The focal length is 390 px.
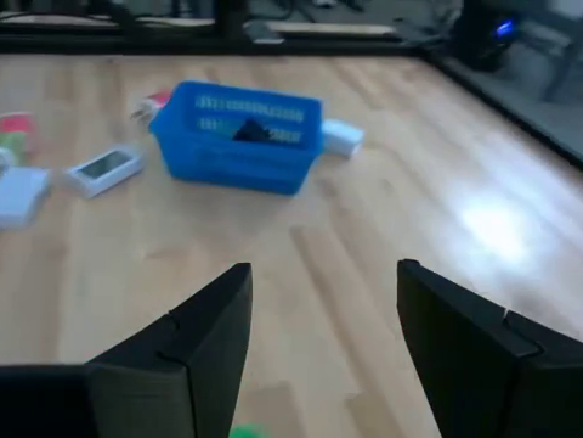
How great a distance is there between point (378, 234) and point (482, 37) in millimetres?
3422

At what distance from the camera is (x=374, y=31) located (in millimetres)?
808

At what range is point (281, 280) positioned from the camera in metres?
0.31

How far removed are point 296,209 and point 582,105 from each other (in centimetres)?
347.7

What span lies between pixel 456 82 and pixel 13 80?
66.9 centimetres

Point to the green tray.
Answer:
[247,432]

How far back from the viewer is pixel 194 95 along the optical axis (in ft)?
1.40

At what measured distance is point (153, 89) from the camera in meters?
0.52

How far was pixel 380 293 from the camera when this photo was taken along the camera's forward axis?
0.31 m

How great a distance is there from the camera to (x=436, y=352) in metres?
0.08

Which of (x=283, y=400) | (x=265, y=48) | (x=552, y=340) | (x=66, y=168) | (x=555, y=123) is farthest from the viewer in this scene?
(x=555, y=123)

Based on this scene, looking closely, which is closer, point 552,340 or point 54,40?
point 552,340

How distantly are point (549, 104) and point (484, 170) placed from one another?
9.942 ft

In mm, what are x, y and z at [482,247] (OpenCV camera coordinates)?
(181, 27, 370)

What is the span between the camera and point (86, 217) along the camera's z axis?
1.097ft

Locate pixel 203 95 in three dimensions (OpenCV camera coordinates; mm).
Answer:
(-95, -134, 427)

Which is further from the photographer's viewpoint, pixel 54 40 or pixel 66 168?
pixel 54 40

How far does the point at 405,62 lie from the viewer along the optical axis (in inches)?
28.70
